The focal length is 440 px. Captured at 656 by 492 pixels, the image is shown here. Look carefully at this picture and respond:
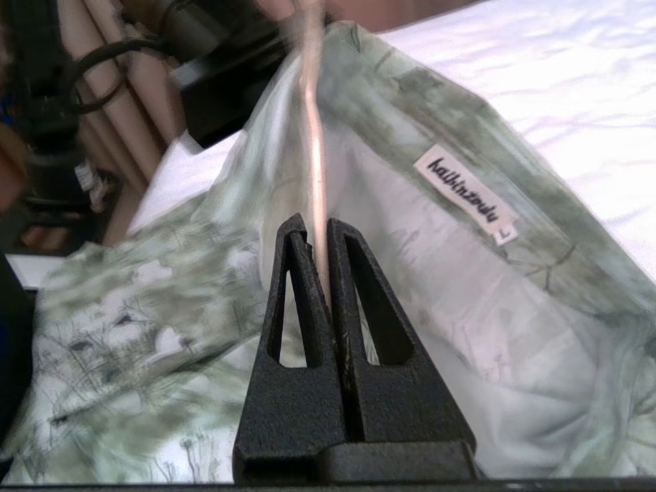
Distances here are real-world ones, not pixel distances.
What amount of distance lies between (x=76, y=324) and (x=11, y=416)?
0.10 m

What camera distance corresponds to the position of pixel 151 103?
134.0cm

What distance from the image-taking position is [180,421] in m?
0.30

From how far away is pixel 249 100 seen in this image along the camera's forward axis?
23.6 centimetres

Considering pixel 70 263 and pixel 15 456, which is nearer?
pixel 15 456

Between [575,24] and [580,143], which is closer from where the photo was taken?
[580,143]

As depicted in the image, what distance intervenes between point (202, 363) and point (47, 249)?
341mm

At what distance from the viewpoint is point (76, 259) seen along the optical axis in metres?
0.47

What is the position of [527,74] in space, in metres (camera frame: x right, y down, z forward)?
(0.232, -0.202, 0.538)

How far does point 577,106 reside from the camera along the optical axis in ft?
1.53

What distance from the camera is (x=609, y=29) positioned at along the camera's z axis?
562 millimetres

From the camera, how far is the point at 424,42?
2.266 ft

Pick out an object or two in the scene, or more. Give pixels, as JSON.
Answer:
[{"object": "sewn label", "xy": [465, 193]}]

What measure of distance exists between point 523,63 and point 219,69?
473 mm

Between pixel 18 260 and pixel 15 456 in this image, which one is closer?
pixel 15 456

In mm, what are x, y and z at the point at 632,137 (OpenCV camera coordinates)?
(266, -95, 410)

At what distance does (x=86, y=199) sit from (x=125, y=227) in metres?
0.08

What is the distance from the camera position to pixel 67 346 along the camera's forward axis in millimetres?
370
